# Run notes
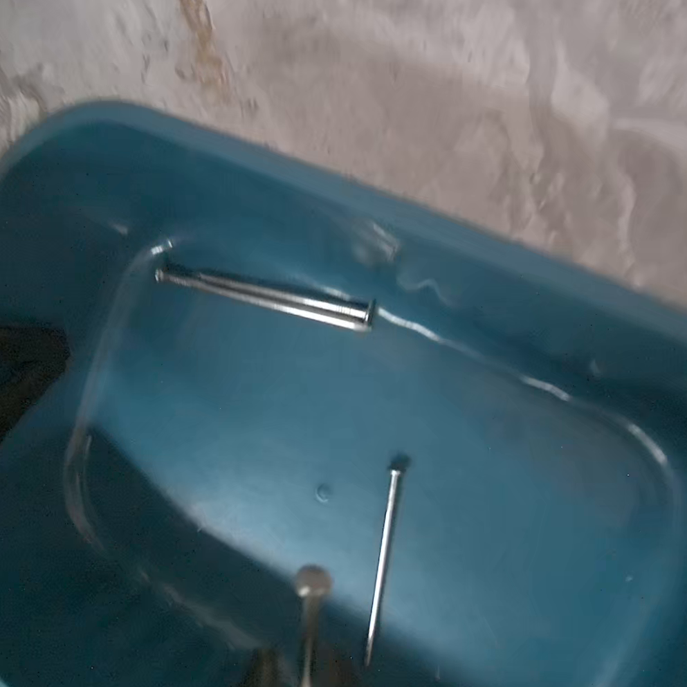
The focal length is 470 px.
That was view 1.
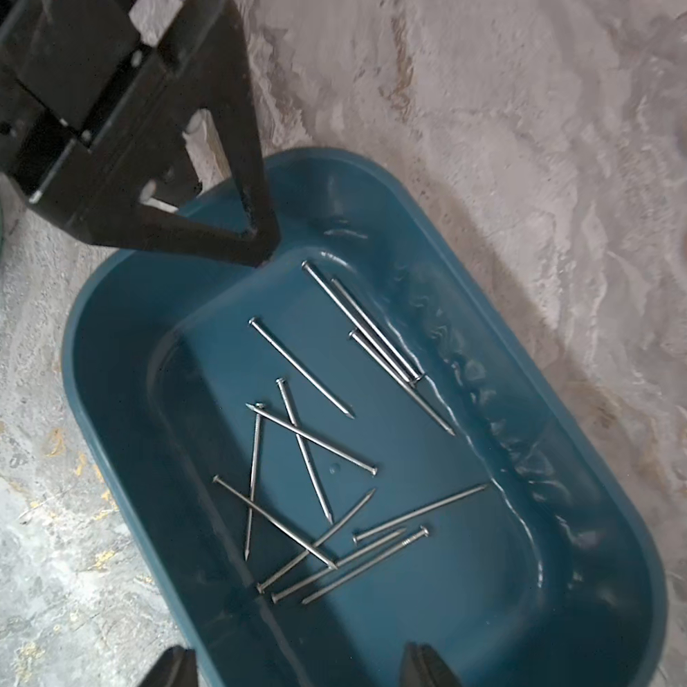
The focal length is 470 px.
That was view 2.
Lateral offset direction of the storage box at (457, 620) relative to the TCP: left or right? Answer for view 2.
Right
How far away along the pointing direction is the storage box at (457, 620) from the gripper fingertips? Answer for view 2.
3.8 inches
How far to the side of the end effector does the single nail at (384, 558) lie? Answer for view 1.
Right by 1.0 inches
